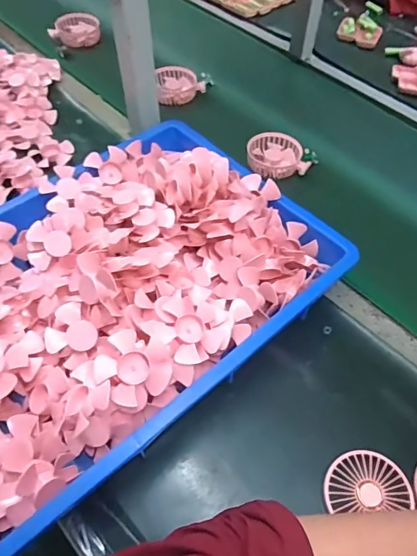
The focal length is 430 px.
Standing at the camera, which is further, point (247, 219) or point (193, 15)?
point (193, 15)

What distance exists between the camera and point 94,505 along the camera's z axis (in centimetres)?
42.8

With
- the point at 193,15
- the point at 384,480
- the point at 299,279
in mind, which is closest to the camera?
the point at 384,480

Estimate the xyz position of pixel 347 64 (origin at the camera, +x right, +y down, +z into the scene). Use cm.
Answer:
(29.6, -45.2, 93.6)

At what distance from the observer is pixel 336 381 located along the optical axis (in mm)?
500

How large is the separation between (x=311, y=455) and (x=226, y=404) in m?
0.108

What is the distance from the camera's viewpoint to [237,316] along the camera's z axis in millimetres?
487

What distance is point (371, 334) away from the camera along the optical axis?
0.525 m

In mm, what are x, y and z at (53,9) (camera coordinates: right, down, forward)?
(-380, -657, 1123)

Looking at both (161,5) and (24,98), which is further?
(161,5)

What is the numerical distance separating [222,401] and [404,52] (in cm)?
87.2

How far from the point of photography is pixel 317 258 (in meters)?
0.559

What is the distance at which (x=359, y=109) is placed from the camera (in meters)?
0.867

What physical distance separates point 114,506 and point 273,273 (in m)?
0.302

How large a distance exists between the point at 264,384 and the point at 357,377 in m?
0.110

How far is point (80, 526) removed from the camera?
1.363 ft

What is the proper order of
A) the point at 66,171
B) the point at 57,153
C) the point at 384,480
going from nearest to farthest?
the point at 384,480
the point at 66,171
the point at 57,153

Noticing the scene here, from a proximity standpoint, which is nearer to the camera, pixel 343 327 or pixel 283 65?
pixel 343 327

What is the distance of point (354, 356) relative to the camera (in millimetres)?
513

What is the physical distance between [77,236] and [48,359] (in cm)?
16.0

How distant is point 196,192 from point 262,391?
9.92 inches

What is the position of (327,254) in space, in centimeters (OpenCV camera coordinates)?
(15.4, -3.0, 55.2)

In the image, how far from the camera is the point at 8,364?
0.445m
